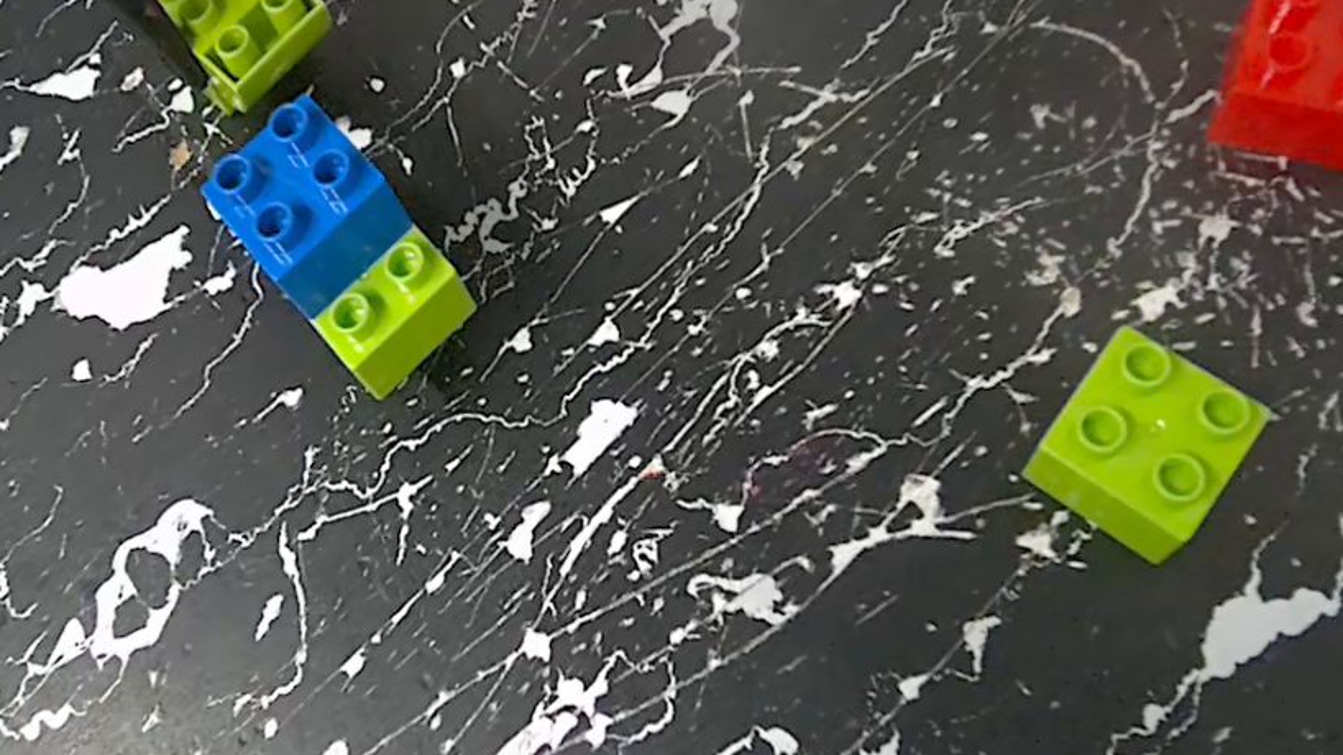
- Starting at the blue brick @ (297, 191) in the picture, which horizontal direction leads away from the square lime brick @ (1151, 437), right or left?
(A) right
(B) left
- (B) left
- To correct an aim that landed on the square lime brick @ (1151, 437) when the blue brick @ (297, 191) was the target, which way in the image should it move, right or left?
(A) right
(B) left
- (B) left
